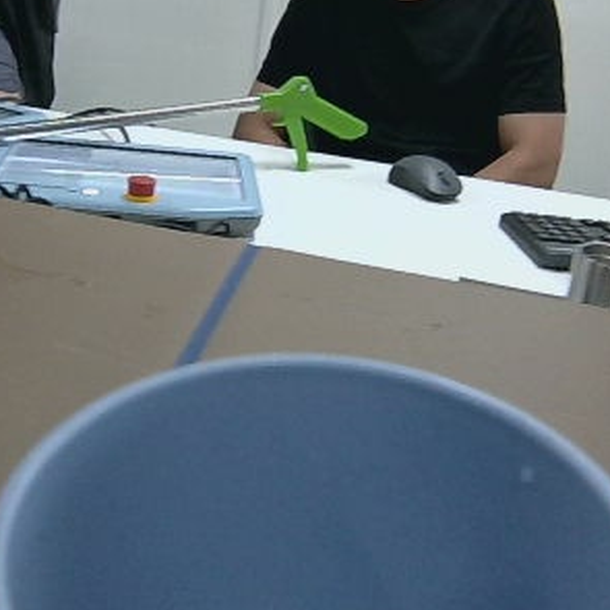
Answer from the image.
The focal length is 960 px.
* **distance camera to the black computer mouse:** 118.8 cm
